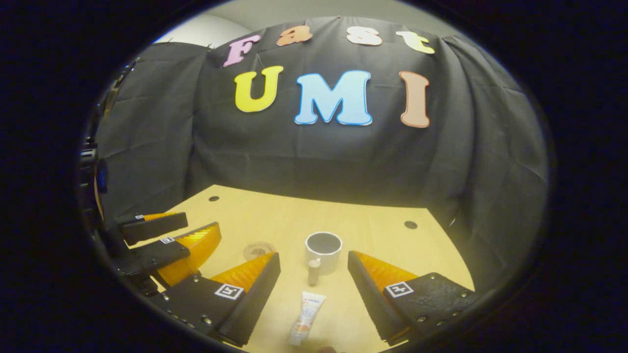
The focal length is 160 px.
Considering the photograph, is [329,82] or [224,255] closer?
[224,255]

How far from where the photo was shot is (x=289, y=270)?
1.024ft

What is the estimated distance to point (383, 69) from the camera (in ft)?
1.729

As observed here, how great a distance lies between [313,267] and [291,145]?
63.8 centimetres

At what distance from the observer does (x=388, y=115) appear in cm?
59.2

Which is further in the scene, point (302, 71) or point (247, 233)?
point (302, 71)

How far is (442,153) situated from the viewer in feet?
1.883

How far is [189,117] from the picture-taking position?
771 mm

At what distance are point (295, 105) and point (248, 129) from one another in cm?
29.5

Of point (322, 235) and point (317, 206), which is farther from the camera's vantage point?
point (317, 206)

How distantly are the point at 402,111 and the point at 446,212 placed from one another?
662 mm

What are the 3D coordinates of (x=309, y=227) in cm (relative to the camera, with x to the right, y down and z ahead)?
(-1.5, 17.0, 49.2)

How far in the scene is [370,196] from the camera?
72.4cm

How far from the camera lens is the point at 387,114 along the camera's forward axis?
1.946 feet

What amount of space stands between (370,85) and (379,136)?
11.40 inches

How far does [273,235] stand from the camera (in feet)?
1.436

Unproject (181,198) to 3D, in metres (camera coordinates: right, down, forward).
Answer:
(-0.846, 0.128, 0.724)
